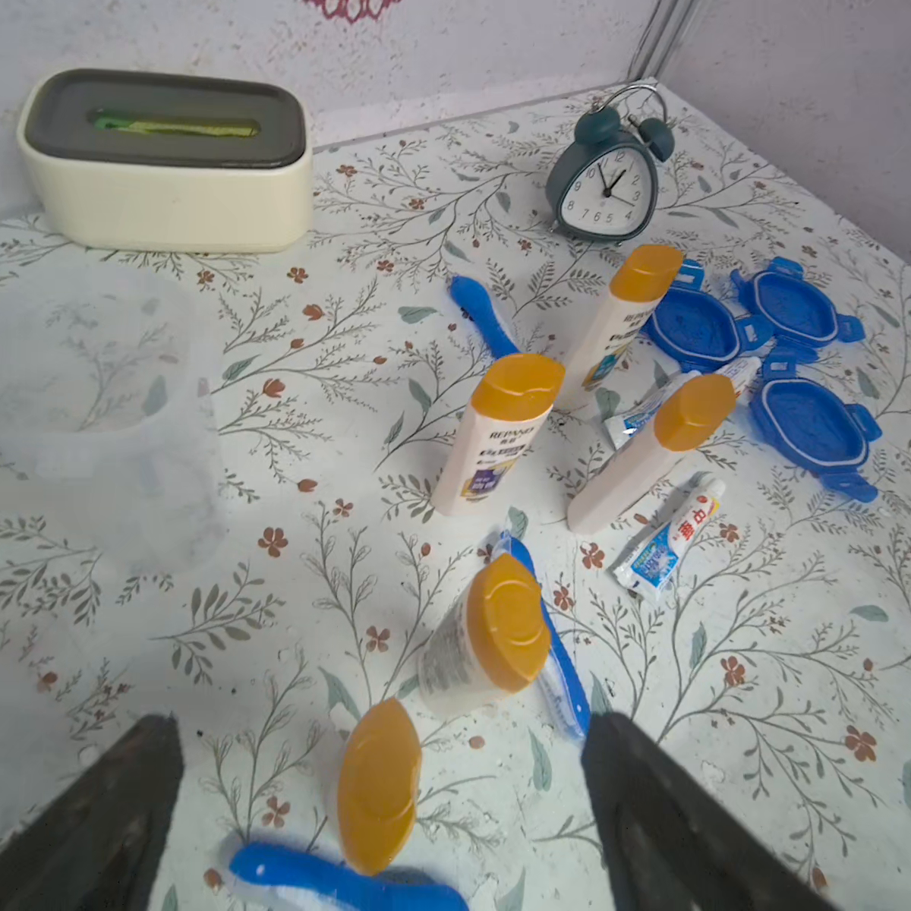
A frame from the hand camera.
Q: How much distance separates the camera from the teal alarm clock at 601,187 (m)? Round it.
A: approximately 0.43 m
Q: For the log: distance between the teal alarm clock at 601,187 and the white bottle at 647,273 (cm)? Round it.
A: approximately 20 cm
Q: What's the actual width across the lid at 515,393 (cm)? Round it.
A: approximately 3 cm
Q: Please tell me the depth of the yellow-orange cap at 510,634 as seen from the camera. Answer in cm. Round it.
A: approximately 17 cm
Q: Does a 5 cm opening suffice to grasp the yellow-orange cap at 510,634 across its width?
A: yes
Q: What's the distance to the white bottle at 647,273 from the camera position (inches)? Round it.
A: approximately 11 in
